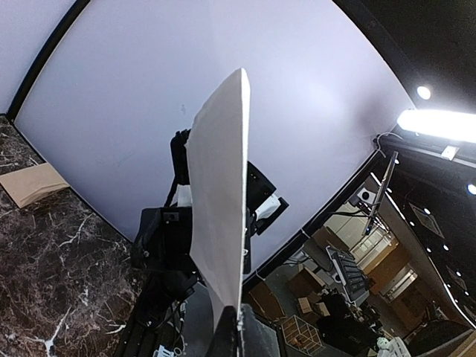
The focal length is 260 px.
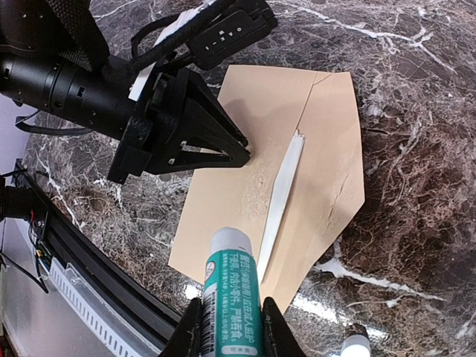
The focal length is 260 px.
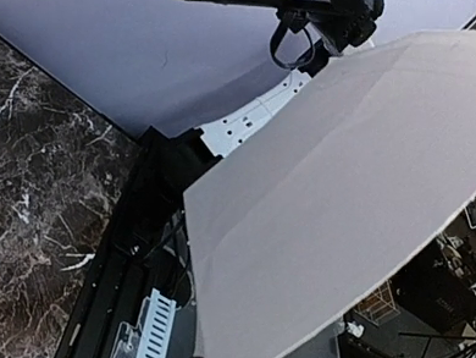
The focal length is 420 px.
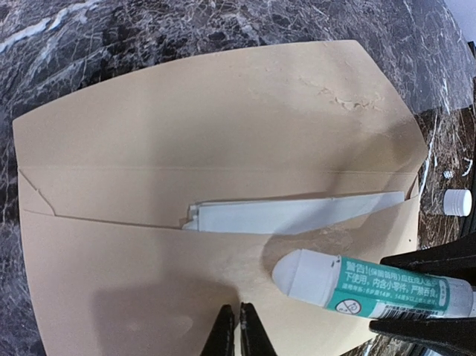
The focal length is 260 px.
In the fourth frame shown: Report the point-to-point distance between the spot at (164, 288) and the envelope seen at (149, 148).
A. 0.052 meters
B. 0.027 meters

A

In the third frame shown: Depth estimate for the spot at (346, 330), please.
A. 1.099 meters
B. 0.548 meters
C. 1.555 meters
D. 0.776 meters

D

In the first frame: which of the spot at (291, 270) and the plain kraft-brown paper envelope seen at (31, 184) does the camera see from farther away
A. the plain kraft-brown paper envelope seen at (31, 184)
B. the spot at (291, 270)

B

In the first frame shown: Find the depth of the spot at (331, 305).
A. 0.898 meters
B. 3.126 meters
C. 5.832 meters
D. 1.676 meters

B

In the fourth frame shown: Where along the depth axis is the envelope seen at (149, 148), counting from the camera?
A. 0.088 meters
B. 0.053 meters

A

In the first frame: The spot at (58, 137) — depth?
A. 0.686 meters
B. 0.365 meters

A

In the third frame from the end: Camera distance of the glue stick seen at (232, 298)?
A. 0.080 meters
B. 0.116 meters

A

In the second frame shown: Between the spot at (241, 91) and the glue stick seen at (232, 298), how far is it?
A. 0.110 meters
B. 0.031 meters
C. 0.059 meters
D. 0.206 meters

D

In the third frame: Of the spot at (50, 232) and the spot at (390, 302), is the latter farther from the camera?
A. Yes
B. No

A

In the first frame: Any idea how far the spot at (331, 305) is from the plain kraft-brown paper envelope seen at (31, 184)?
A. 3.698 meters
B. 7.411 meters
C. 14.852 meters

A

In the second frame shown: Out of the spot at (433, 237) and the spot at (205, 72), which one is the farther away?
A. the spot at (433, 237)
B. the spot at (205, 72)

B

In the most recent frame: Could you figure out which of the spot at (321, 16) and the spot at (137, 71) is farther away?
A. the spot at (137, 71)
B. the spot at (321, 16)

B

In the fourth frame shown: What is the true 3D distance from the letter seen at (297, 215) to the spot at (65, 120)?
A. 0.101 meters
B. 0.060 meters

A

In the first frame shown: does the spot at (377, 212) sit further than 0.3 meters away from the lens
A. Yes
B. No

A

